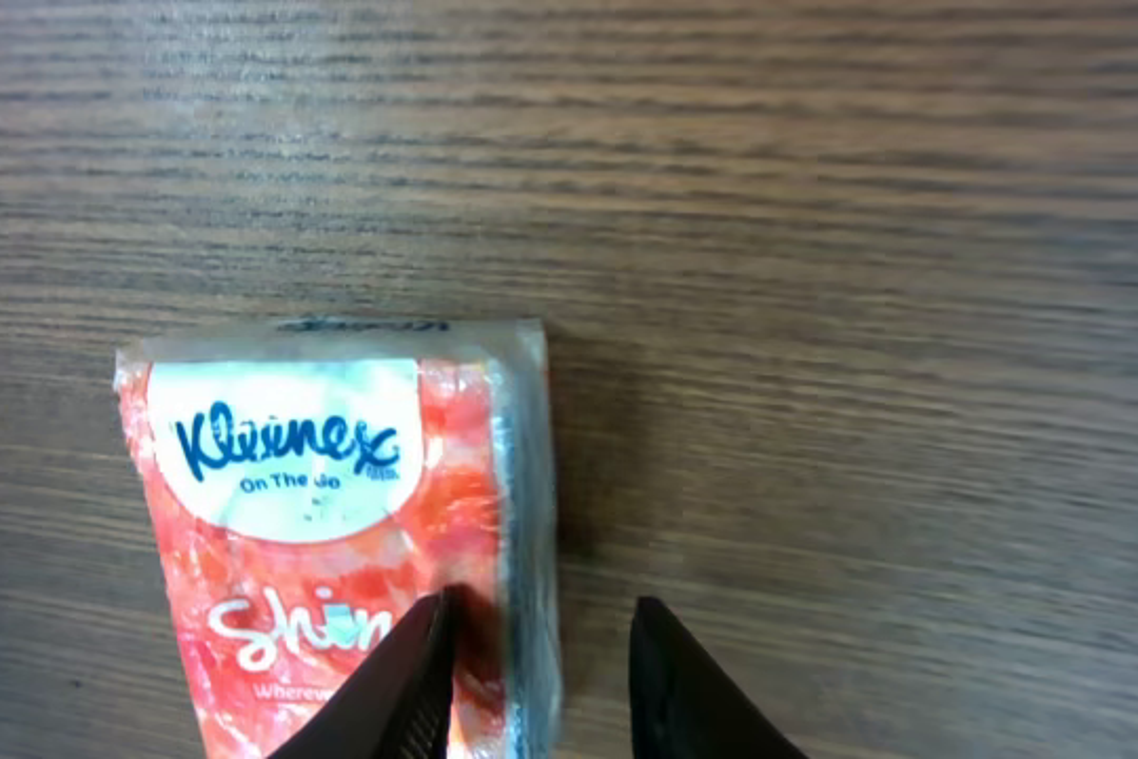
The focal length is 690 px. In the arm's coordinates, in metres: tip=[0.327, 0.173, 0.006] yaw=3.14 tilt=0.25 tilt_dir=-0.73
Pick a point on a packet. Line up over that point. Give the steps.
Packet: at (340, 439)
Where the gripper would land: (539, 629)
Error right in the image ≈ -0.024 m
Error up in the image ≈ 0.029 m
Image right, in the arm's axes = (cos(yaw), sin(yaw)) = (cos(3.14), sin(3.14)) = (-1.000, 0.002)
Image up, in the arm's axes = (-sin(yaw), cos(yaw)) = (-0.002, -1.000)
Move = error right × image right + error up × image up = -0.024 × (-1.000, 0.002) + 0.029 × (-0.002, -1.000) = (0.024, -0.029) m
New position = tip + move = (0.327, 0.173) + (0.024, -0.029) = (0.351, 0.144) m
Length of the move = √(0.024² + (-0.029)²) = 0.038 m
Lined up before the move (within 0.02 m)? 0.038 ≥ 0.02, so no
